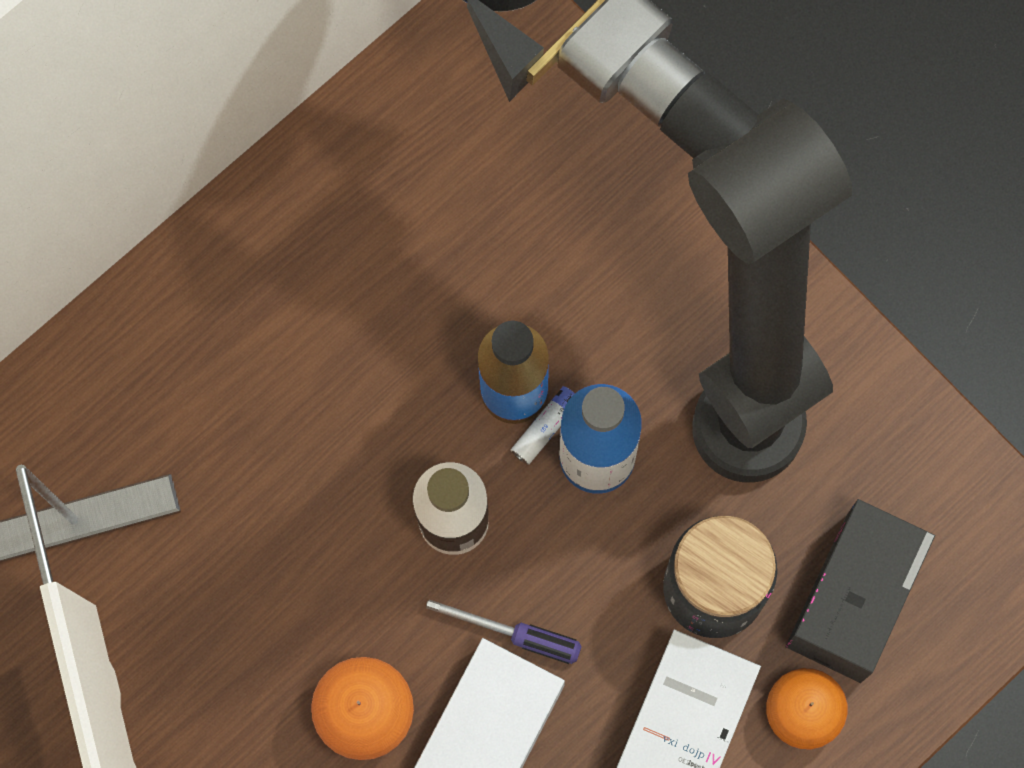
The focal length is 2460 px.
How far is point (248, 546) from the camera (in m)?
1.895
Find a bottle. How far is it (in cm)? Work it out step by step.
Pixel: (599, 438)
Opposite edges: (561, 431), (637, 446)
Size in pixels = √((637 - 561)² + (446 - 431)²) = 77 px
Actual size ≈ 5.6 cm
Depth = focal length × actual size / size in pixels = 2460 × 5.6 / 77 = 178.9 cm
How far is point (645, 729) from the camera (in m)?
1.793
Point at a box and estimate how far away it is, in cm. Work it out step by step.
Pixel: (860, 591)
Opposite edges: (826, 666), (895, 516)
Size in pixels = √((895 - 826)² + (666 - 516)²) = 165 px
Actual size ≈ 12.4 cm
Depth = focal length × actual size / size in pixels = 2460 × 12.4 / 165 = 184.9 cm
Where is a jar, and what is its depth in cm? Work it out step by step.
Pixel: (719, 576)
Opposite edges: (672, 553), (767, 600)
Size in pixels = √((767 - 672)² + (600 - 553)²) = 106 px
Actual size ≈ 7.6 cm
Depth = focal length × actual size / size in pixels = 2460 × 7.6 / 106 = 176.4 cm
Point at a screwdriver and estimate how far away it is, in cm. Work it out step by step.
Pixel: (521, 635)
Opposite edges: (427, 603), (578, 653)
Size in pixels = √((578 - 427)² + (653 - 603)²) = 159 px
Actual size ≈ 12.2 cm
Depth = focal length × actual size / size in pixels = 2460 × 12.2 / 159 = 188.8 cm
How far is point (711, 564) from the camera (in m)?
1.772
